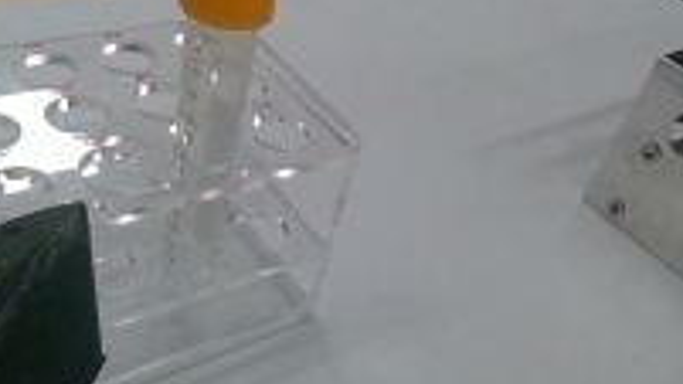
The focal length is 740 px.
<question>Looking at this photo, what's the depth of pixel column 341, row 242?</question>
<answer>approx. 281 millimeters</answer>
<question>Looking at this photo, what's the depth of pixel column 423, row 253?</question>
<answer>approx. 286 millimeters</answer>
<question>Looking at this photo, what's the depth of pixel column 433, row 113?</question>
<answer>approx. 367 millimeters</answer>
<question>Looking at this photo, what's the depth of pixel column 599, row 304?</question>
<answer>approx. 284 millimeters</answer>
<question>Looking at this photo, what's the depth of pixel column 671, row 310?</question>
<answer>approx. 290 millimeters</answer>
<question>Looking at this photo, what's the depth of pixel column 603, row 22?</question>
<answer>approx. 500 millimeters</answer>
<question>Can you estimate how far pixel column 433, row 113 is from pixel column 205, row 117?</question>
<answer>approx. 207 millimeters</answer>
